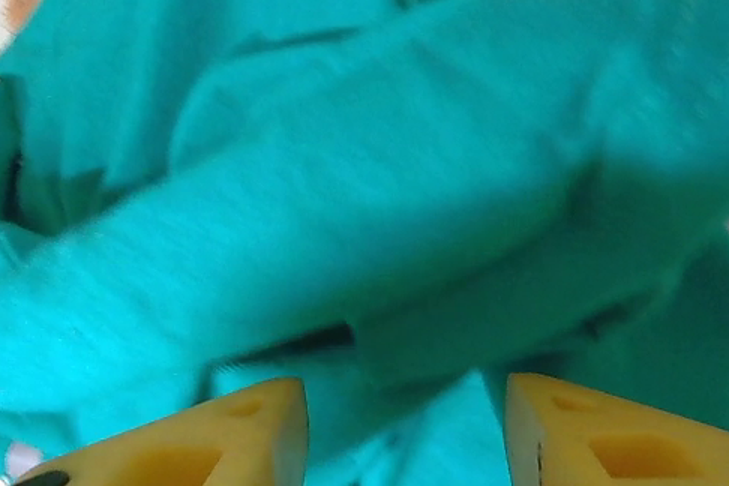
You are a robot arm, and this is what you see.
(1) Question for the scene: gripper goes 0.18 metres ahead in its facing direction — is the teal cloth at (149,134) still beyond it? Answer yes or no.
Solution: No.
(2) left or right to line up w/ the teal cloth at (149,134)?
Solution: Left.
